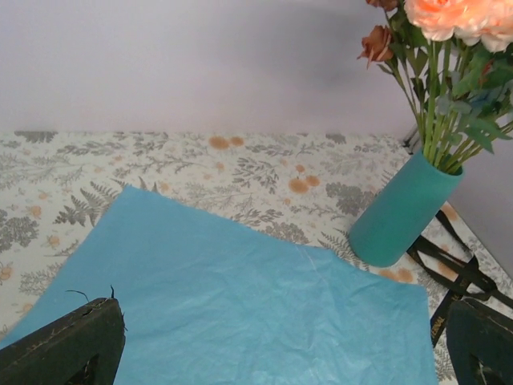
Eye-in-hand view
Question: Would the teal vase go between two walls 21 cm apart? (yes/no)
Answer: Yes

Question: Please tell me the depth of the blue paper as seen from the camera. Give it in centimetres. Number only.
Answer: 48.1

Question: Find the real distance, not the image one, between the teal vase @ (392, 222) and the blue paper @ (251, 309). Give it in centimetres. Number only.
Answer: 24.9

